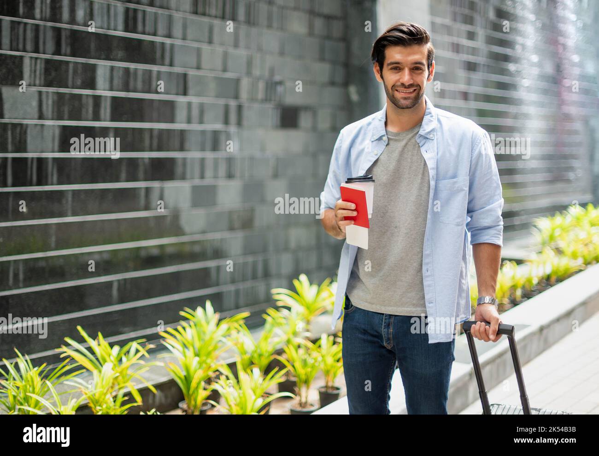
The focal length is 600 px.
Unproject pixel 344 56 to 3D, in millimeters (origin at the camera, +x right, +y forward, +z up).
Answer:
(497, 6625, 1899)

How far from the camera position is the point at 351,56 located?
6.63 meters

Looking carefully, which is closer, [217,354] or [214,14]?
[217,354]

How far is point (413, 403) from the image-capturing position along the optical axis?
2387 millimetres

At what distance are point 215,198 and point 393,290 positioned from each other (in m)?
3.43

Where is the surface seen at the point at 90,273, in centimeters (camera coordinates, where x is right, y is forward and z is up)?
(-162, 465, -35)

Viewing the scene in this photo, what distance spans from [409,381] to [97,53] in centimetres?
351

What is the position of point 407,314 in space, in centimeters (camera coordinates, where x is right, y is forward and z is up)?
(42, 230, -33)

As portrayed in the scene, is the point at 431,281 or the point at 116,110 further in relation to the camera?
the point at 116,110

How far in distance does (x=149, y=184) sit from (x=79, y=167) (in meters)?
0.64

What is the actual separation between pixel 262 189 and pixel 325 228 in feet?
11.3

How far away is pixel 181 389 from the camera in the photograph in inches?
164

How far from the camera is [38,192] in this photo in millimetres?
4324

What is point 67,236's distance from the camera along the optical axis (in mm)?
4496

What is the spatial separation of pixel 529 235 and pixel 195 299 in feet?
17.2

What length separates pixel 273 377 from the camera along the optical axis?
455 centimetres

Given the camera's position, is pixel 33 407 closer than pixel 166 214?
Yes

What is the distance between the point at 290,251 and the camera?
20.7 feet

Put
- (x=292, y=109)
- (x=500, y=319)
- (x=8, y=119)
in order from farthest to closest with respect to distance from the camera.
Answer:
(x=292, y=109) > (x=8, y=119) > (x=500, y=319)

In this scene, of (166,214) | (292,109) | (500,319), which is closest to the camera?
(500,319)

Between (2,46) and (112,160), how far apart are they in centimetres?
109

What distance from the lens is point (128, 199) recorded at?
192 inches

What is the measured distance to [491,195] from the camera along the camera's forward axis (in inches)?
91.6
